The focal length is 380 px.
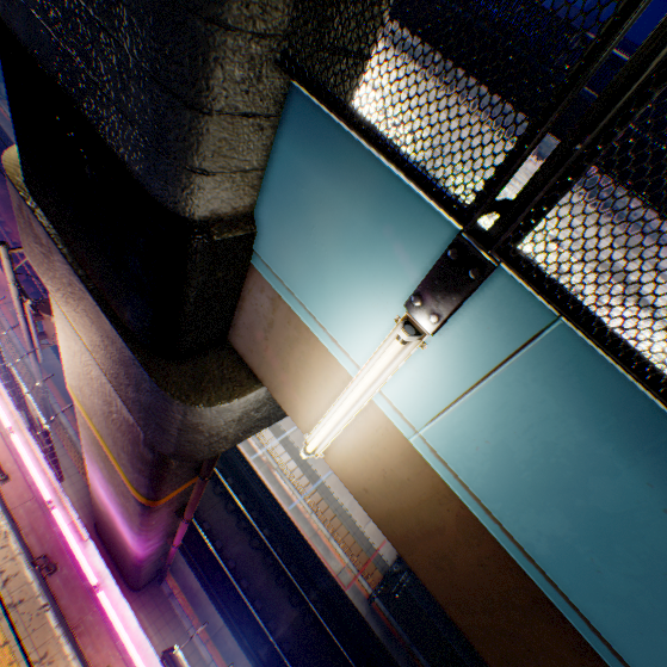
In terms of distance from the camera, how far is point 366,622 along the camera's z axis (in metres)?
16.7

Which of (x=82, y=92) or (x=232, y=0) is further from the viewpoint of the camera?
(x=82, y=92)

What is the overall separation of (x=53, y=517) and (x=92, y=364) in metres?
7.40

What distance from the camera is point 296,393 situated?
359 cm

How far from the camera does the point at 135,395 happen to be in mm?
4189

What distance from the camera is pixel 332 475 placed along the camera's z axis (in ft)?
66.2

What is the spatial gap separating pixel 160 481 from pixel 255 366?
11.3 ft

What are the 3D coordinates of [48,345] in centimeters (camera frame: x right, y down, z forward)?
(-986, 42, 1341)

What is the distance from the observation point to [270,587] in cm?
1712

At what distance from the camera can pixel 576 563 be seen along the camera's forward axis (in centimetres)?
218

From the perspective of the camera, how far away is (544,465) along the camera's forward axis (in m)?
2.10

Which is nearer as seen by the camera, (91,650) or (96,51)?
(96,51)

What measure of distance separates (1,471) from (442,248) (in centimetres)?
1141

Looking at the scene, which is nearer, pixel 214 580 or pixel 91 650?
pixel 91 650

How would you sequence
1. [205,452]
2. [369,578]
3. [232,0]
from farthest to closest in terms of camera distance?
[369,578], [205,452], [232,0]

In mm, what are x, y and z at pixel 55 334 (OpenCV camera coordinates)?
(-8978, 41, 12518)

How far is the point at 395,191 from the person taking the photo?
2133 millimetres

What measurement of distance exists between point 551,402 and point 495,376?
0.98 ft

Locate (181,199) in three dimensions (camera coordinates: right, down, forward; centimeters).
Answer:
(-101, -90, 258)

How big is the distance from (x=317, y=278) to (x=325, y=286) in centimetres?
9

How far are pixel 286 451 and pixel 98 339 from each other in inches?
663

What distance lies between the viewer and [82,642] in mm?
8129

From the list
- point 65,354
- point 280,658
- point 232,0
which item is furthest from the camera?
point 280,658
